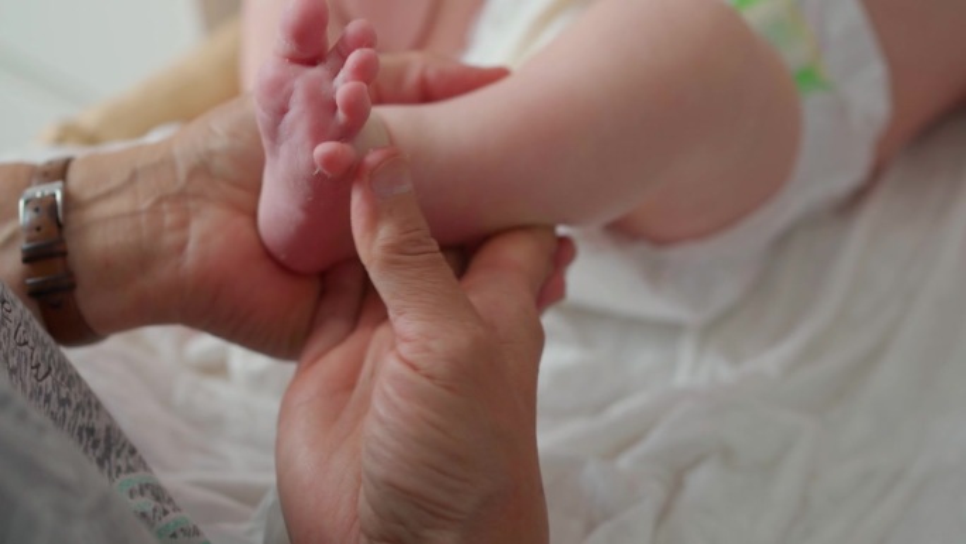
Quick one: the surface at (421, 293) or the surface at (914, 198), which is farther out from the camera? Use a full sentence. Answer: Of the two, the surface at (914, 198) and the surface at (421, 293), the farther is the surface at (914, 198).
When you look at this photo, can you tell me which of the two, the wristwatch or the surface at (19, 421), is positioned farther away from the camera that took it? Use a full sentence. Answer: Looking at the wristwatch and the surface at (19, 421), the one further back is the wristwatch.
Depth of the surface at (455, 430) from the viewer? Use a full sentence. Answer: The distance from the camera to the surface at (455, 430) is 39.4 centimeters.
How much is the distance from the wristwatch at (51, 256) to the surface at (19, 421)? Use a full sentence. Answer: The 3D distance between the wristwatch at (51, 256) and the surface at (19, 421) comes to 13.4 centimeters.
